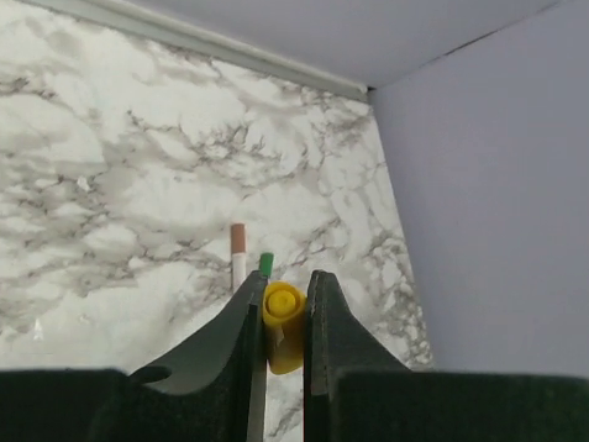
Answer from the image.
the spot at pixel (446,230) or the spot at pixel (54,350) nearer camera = The spot at pixel (54,350).
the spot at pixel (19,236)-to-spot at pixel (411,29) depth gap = 0.31 metres.
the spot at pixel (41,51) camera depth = 0.38 metres.
